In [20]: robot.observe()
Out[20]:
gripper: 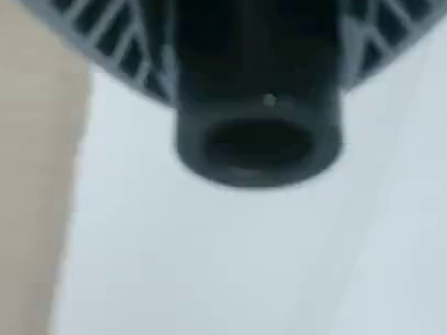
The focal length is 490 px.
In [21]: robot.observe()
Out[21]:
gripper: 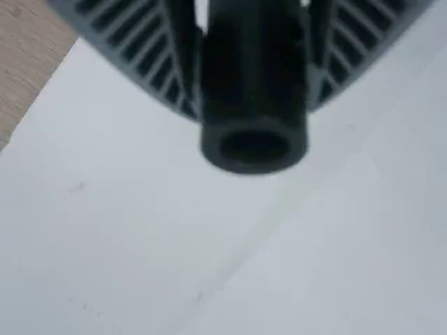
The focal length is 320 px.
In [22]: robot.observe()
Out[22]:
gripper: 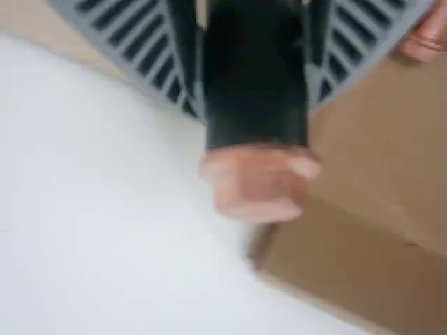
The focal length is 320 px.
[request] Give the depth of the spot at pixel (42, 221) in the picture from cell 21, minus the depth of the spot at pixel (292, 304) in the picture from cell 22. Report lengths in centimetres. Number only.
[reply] -5.1
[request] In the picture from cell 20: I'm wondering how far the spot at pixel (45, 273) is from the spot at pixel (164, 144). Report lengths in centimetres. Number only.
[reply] 10.5
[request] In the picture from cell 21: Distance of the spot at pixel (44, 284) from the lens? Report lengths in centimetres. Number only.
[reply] 21.8
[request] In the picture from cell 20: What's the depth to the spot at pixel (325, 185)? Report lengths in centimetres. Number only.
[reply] 33.0
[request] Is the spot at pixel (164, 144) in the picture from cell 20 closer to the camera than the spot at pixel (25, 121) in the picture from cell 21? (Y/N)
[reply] N
